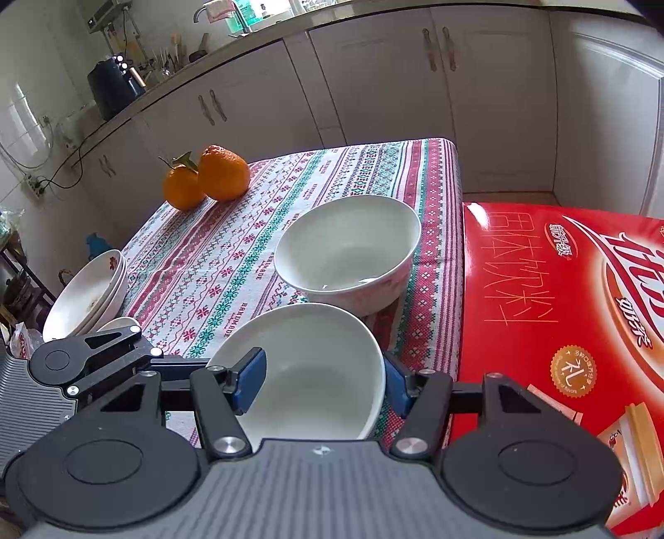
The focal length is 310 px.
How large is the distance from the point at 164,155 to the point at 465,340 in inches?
57.21

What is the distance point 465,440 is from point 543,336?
18.5 cm

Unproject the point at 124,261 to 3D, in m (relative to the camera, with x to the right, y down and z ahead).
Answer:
(-0.272, -0.032, 0.363)

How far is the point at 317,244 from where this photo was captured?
0.265m

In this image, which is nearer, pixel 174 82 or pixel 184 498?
pixel 184 498

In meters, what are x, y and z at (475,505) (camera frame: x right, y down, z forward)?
(0.025, 0.036, 0.036)

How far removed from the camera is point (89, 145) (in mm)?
1201

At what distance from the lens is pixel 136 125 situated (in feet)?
3.590

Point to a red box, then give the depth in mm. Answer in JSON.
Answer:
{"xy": [560, 311], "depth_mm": 187}

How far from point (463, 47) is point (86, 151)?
182.9 centimetres

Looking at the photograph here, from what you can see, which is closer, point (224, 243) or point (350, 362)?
point (350, 362)

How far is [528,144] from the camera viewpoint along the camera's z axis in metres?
0.784

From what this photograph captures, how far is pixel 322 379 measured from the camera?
163 mm

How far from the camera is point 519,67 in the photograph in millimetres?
605

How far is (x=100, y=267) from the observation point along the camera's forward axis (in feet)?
1.333

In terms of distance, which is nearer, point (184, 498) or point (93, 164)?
point (184, 498)

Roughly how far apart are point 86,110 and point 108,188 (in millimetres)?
515

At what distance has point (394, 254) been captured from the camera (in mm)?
240
